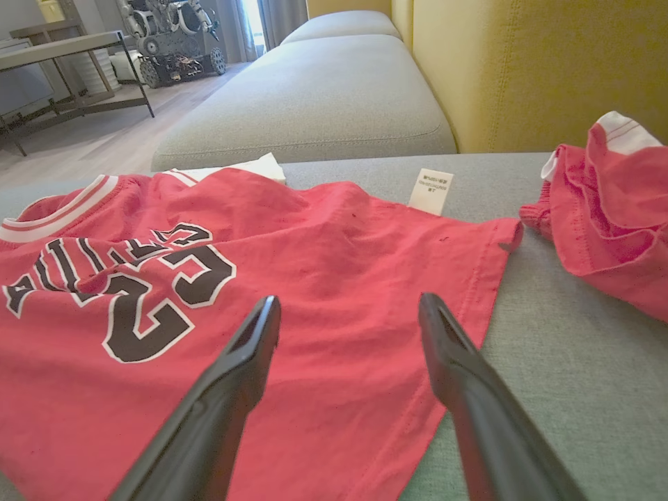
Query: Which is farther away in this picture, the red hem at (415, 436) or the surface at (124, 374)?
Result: The more distant is the surface at (124, 374).
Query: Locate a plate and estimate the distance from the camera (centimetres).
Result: I can't tell, because I don't see any plate.
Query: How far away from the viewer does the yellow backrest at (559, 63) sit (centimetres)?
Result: Approximately 43.9 cm.
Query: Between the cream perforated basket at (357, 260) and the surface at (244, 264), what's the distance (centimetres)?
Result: I don't see a cream perforated basket.
